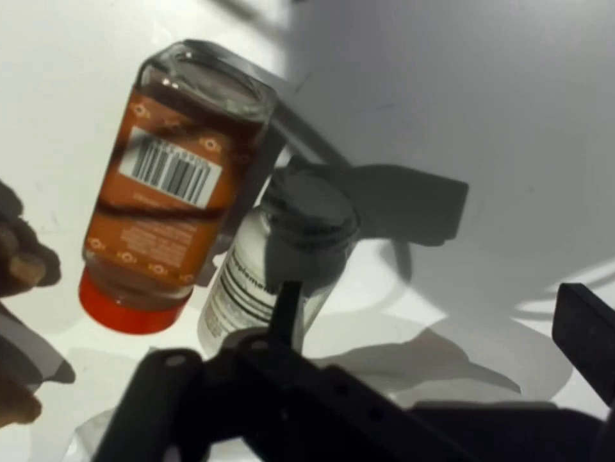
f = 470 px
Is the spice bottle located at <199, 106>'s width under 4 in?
Yes
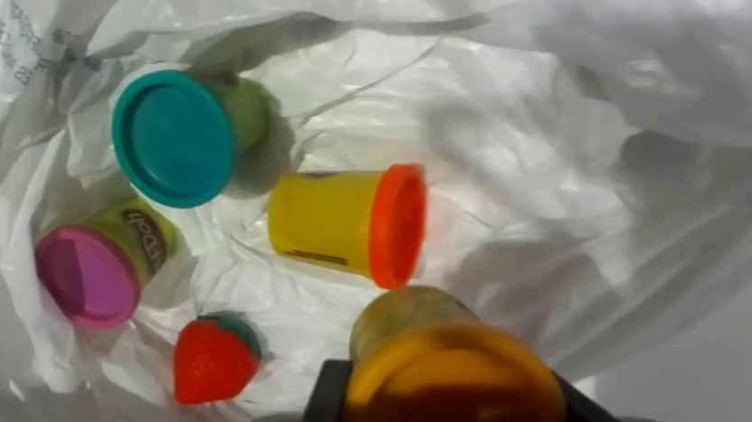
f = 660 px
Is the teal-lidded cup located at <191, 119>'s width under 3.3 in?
Yes
